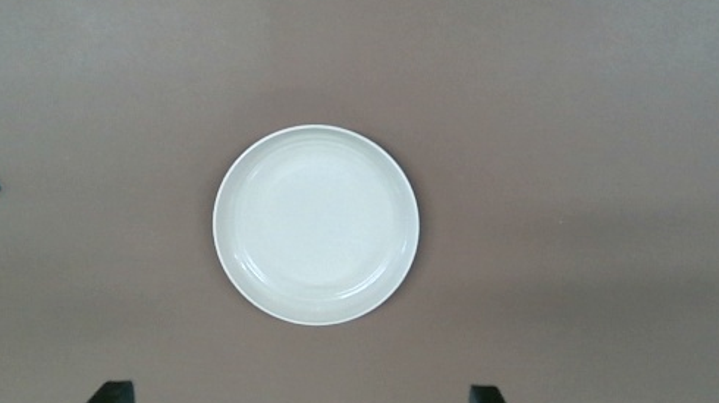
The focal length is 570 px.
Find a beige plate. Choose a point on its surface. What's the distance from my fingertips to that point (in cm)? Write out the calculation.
Where the fingertips would meet: pixel (306, 397), depth ≈ 16.4 cm
Beige plate: pixel (314, 224), depth ≈ 56.7 cm
Ahead = object depth − fingertip depth = 56.7 − 16.4 = 40.3 cm
Right of the fingertips ≈ -1.8 cm
Down from the fingertips ≈ -2.6 cm
Straight-line distance = √(ahead² + right² + down²) = √(40.3² + (-1.8)² + (-2.6)²) = 40.4 cm
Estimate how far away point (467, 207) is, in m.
0.56
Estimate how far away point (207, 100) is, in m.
0.55
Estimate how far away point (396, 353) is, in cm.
59.0
